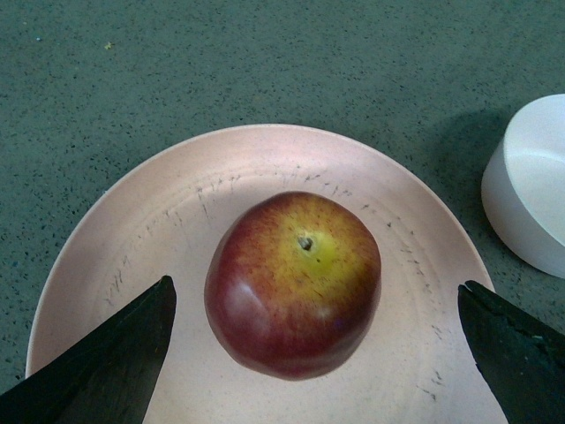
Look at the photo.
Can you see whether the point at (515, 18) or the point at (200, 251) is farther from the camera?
The point at (515, 18).
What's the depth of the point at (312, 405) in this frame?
About 17.3cm.
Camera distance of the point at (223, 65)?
About 27.7cm.
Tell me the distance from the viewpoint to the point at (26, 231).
About 20.7cm.
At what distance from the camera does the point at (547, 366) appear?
About 7.1cm.
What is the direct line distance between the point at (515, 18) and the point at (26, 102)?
About 41.8cm.
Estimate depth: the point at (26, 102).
About 25.1cm.
